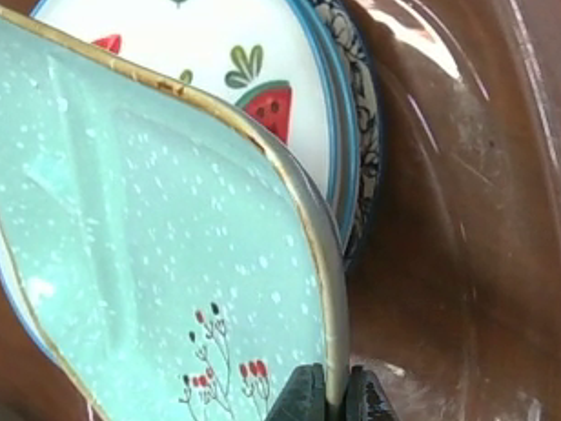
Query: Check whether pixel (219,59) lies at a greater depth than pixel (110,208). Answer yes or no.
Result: yes
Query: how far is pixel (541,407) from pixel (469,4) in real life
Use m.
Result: Straight line: 0.17 m.
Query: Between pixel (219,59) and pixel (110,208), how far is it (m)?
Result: Around 0.12 m.
